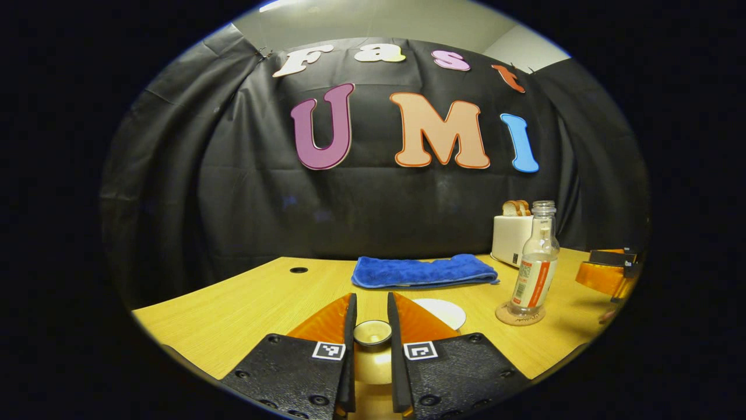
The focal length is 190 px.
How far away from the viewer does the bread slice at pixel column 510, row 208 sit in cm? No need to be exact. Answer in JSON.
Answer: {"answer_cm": 48}
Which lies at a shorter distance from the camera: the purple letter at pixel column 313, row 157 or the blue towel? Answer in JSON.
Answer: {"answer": "blue towel"}
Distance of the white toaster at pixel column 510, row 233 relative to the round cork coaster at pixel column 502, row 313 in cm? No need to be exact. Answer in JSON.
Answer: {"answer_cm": 33}
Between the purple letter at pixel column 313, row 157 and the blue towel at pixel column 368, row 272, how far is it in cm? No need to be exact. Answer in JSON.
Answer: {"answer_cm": 44}
